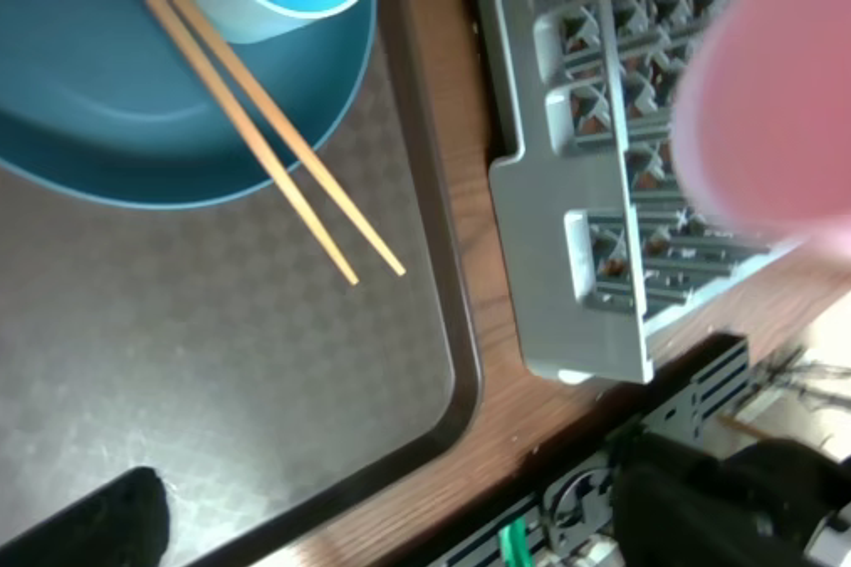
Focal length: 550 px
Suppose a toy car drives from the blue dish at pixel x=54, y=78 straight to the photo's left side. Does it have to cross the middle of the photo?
no
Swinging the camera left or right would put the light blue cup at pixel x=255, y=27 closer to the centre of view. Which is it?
left
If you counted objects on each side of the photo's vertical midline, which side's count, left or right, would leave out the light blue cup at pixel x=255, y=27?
right
